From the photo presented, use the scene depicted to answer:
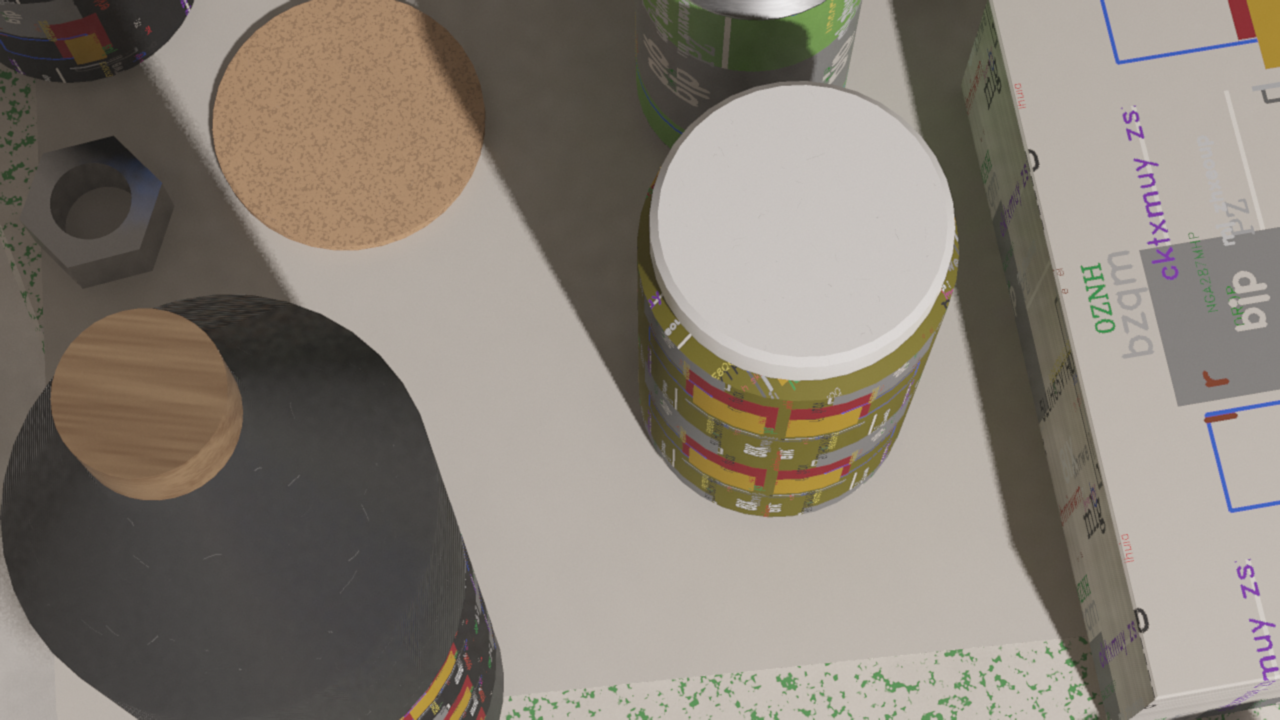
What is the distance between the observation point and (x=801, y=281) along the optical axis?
57.6 cm

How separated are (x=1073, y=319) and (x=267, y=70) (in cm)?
26.8

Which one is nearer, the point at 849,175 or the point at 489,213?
the point at 849,175

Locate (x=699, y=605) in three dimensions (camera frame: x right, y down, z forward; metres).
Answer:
(0.018, 0.073, 0.707)

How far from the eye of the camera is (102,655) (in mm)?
458

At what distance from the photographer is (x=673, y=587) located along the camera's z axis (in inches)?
27.90

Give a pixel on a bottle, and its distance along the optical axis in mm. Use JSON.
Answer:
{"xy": [244, 525], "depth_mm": 431}

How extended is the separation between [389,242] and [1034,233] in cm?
20.0

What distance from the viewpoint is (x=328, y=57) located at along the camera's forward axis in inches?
29.72

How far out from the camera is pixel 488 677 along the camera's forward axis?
0.64 metres

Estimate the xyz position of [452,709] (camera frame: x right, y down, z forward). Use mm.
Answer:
(-47, 87, 592)

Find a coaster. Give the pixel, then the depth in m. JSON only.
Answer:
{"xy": [349, 123], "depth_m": 0.748}

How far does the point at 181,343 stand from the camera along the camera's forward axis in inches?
15.96

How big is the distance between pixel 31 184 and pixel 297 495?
344 mm

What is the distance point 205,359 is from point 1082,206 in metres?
0.34

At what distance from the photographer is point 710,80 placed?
67.7 centimetres

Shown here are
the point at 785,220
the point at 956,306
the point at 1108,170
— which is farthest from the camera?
the point at 956,306

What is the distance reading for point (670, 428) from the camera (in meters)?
0.67

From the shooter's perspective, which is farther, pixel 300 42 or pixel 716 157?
pixel 300 42
